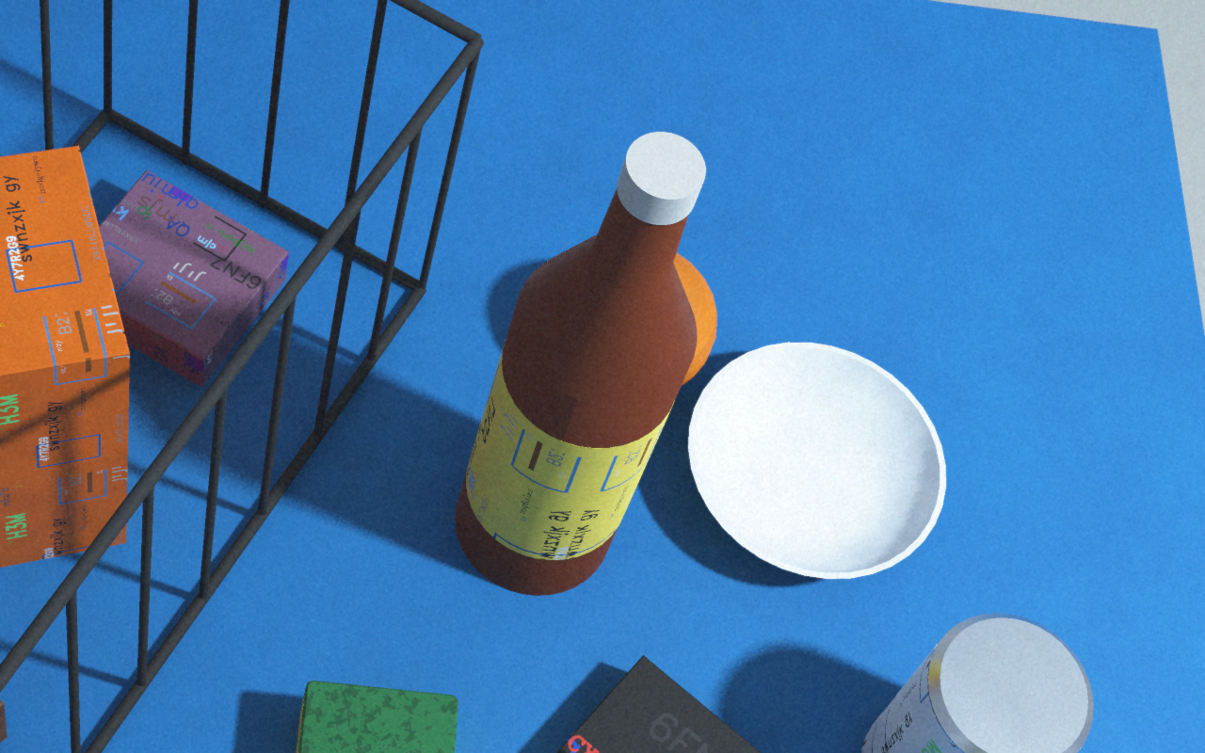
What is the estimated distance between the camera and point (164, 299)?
107.7cm

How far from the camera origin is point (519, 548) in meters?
1.03

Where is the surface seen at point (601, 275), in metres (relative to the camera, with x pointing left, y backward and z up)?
(0.001, -0.876, 0.039)

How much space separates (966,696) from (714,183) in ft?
1.17

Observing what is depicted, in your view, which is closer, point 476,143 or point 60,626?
point 60,626

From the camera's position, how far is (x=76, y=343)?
2.918 feet

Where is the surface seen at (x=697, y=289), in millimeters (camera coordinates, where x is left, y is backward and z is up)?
(-46, -1093, 42)

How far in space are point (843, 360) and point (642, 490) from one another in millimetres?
122

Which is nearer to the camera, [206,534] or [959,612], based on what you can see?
[206,534]

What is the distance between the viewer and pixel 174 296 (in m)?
1.08

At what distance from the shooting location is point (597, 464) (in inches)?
37.54

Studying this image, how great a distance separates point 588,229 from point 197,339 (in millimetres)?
221

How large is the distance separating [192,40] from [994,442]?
1.466ft

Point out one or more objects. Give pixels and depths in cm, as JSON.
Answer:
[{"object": "box", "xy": [186, 276], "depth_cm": 108.6}, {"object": "bowl", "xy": [817, 460], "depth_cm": 112.9}]

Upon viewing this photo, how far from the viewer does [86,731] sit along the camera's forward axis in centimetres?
99.5

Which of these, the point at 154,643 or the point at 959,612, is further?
the point at 959,612

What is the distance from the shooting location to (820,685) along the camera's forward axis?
1.07 m

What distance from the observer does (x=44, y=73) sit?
3.439 feet
